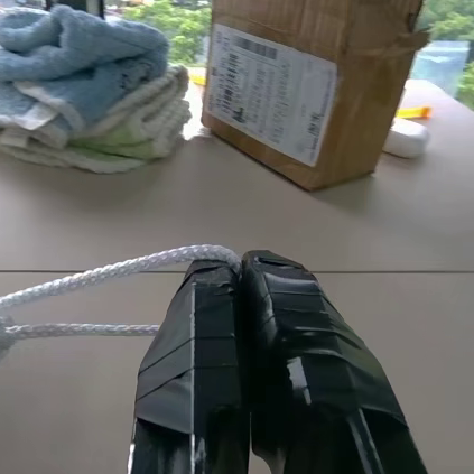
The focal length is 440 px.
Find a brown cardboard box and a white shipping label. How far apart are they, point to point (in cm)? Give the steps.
Brown cardboard box: at (313, 62), depth ≈ 28.1 cm
White shipping label: at (272, 91), depth ≈ 31.2 cm
Offset across the image ≈ 2.2 cm
Depth offset = 31.2 − 28.1 = 3.1 cm
Total distance = √(offset across the image² + depth offset²) = √(2.2² + 3.1²) = 3.8 cm
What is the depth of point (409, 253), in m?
0.262
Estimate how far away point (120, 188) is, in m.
0.300
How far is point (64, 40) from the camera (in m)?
0.293
